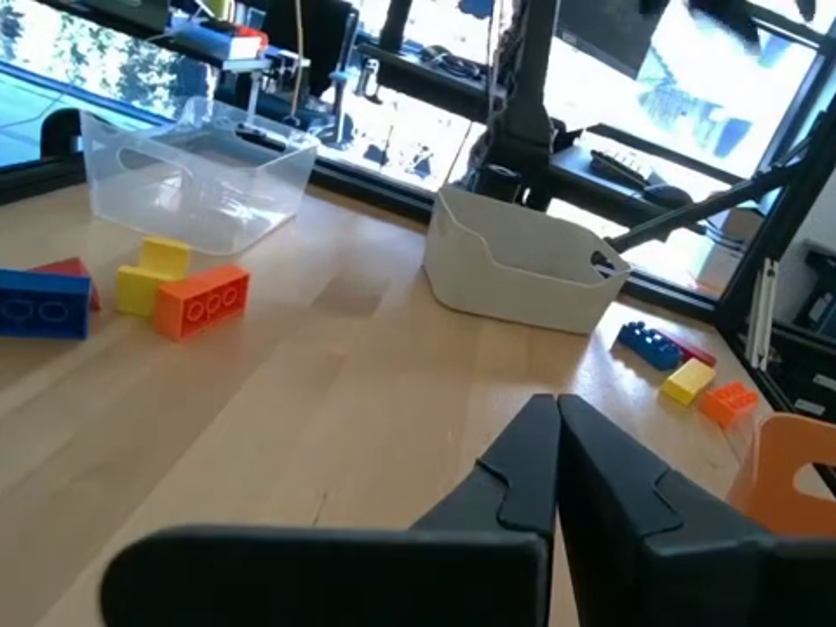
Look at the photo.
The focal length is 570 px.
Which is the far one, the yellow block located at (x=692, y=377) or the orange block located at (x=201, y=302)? The yellow block
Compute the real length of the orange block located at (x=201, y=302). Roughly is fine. 7 cm
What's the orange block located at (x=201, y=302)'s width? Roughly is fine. 4 cm
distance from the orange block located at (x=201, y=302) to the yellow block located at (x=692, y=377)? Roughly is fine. 44 cm
